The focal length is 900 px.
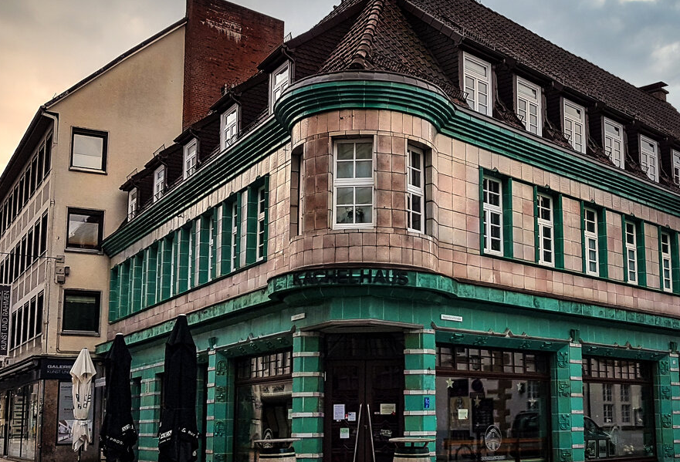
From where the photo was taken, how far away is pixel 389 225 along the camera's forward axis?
702 inches

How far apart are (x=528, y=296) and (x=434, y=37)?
6.50 metres

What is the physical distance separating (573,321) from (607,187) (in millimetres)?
4229

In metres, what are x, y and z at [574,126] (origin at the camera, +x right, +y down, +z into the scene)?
(6.39, -2.84, 24.31)

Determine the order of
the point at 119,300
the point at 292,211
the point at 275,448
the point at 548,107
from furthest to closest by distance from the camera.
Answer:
the point at 119,300 → the point at 548,107 → the point at 292,211 → the point at 275,448

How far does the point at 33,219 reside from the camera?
128 feet

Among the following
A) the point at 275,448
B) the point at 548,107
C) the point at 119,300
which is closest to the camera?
the point at 275,448

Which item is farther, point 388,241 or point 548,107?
point 548,107

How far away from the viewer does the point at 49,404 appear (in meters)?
34.1

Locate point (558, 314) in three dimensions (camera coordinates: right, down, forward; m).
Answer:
(5.37, 2.05, 21.96)

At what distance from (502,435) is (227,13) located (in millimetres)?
25011

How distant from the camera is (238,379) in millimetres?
23409

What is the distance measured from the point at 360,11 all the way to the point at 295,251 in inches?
269

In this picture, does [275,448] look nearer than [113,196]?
Yes

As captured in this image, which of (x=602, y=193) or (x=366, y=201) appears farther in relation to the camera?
(x=602, y=193)

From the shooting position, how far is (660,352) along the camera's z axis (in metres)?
25.6

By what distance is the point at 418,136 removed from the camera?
731 inches

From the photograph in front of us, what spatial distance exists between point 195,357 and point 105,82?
67.0 feet

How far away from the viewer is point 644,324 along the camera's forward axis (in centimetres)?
2473

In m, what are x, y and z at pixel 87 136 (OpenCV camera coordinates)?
(-9.99, -3.76, 36.15)

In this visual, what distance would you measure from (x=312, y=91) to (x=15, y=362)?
88.6 ft

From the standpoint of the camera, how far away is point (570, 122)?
79.2 ft

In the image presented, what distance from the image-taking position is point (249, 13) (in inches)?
1573
